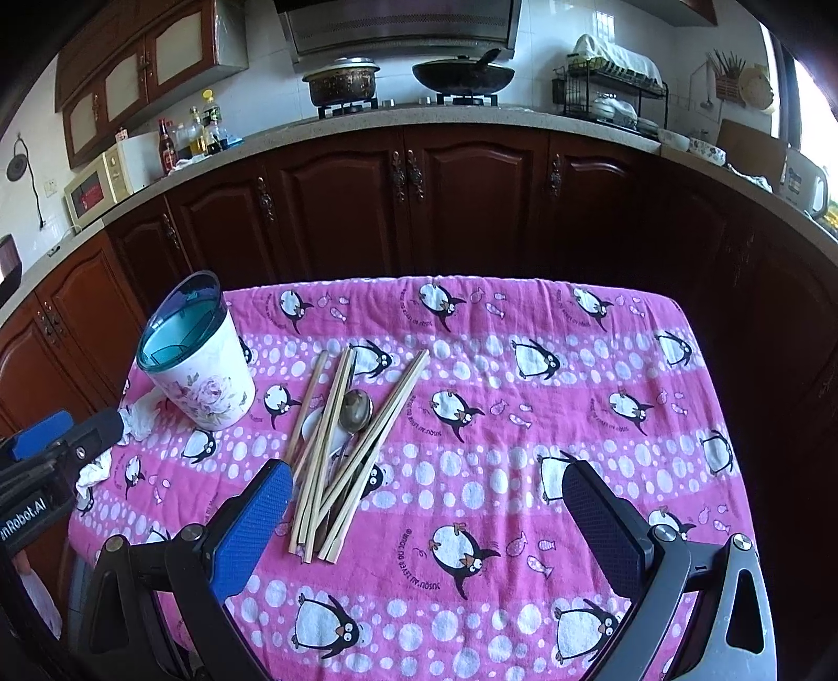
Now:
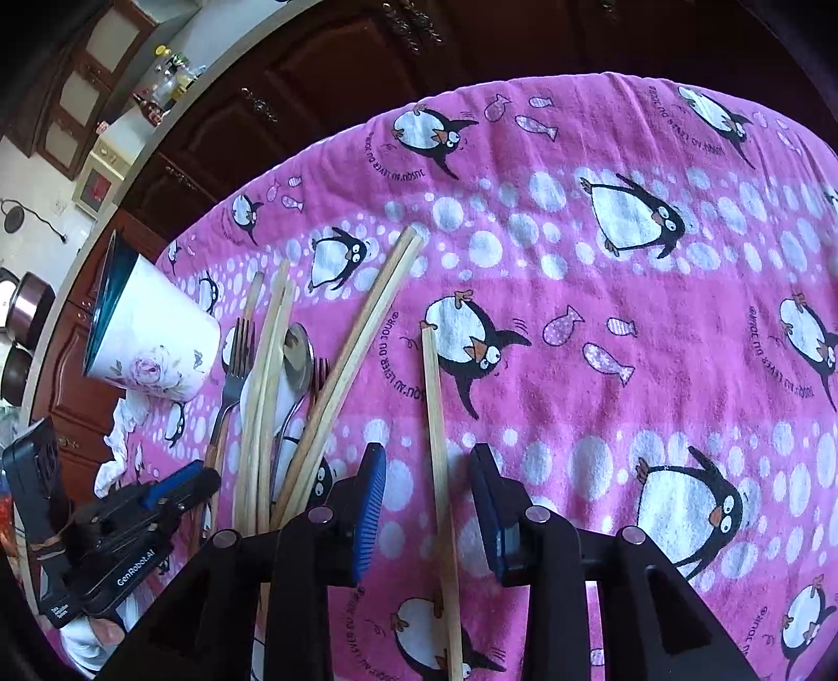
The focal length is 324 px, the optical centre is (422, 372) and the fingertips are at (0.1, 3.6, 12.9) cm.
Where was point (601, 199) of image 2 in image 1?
[520, 352]
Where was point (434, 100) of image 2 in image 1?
[444, 280]
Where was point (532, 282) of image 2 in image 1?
[485, 388]
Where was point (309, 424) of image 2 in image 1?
[362, 445]
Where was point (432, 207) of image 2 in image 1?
[433, 344]
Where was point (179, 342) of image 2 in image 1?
[238, 381]
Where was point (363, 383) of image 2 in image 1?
[398, 427]
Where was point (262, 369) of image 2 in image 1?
[331, 412]
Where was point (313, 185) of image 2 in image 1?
[358, 309]
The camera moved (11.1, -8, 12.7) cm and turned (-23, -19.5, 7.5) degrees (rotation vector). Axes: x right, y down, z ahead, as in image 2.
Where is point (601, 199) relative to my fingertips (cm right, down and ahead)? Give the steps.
Match in image 1: (520, 352)
Lens distortion: too large to triangulate
Depth ≈ 13.4 cm
Right of the camera ≈ 9.4 cm
Down from the camera ≈ -9.1 cm
Offset = (right, down, depth) - fingertips = (9.4, -9.1, 13.4) - (0.1, 3.6, 12.9) = (9.3, -12.7, 0.5) cm
Between the fingers? no
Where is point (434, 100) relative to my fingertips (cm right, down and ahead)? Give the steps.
Match in image 1: (444, 280)
Lens distortion: large, but it has little effect on this depth
With the camera's turn undone = (444, 280) rotated by (23, 19.5, -7.5) degrees = (557, 80)
Shift in x = 557 - 434 = 123 px
Pixels from centre = 557 - 422 = 135 px
Depth = (focal length × move right - pixels from centre × move ahead) / shift = (324 × 11.1 - 135 × 12.7) / 123 = (3596.4 - 1714.5) / 123 = 1881.9 / 123 = 15.3 cm
Right of the camera ≈ 0.8 cm
Down from the camera ≈ -17.5 cm
Offset = (right, down, depth) - fingertips = (0.8, -17.5, 15.3) - (0.1, 3.6, 12.9) = (0.7, -21.1, 2.4) cm
Between the fingers? no
